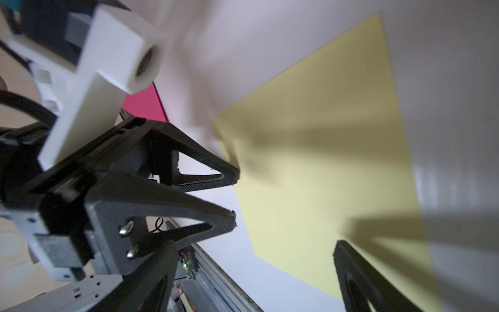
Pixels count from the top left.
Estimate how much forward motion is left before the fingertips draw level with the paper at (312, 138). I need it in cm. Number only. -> 2.6
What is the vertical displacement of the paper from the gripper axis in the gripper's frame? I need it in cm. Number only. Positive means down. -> -5.2
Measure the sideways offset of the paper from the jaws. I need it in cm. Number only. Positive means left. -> -3.2
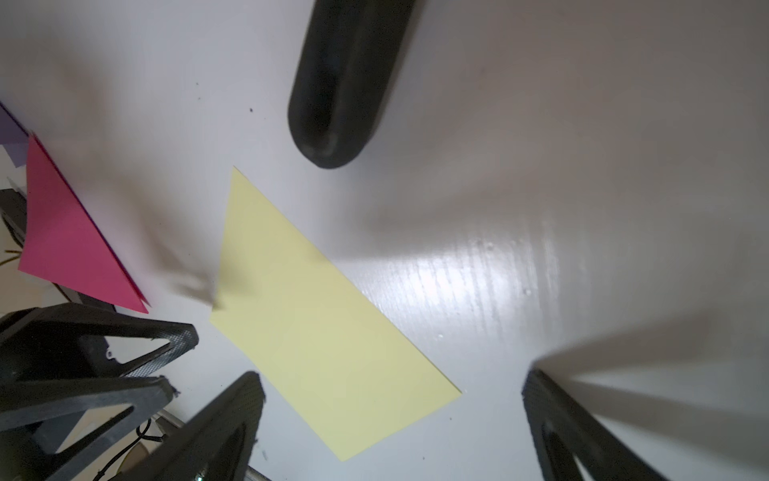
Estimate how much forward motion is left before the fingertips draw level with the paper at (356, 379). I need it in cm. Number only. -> 3.4
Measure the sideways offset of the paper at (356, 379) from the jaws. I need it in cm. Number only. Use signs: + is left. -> 1.8
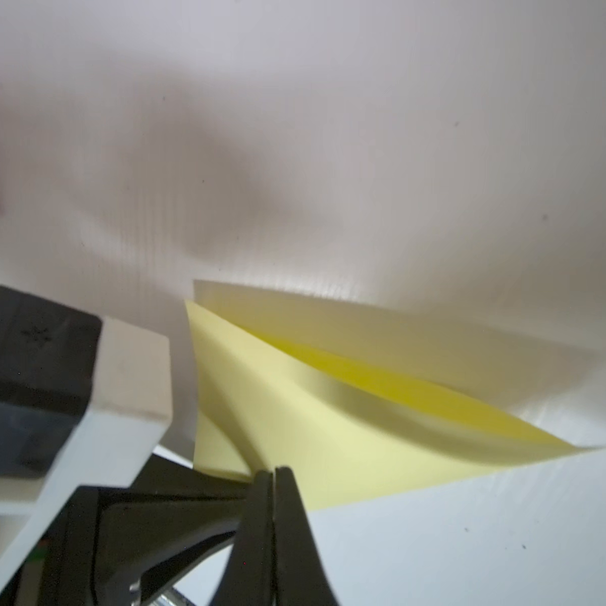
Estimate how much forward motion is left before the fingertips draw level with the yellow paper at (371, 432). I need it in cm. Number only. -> 3.2
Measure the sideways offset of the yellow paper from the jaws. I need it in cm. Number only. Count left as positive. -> -3.9
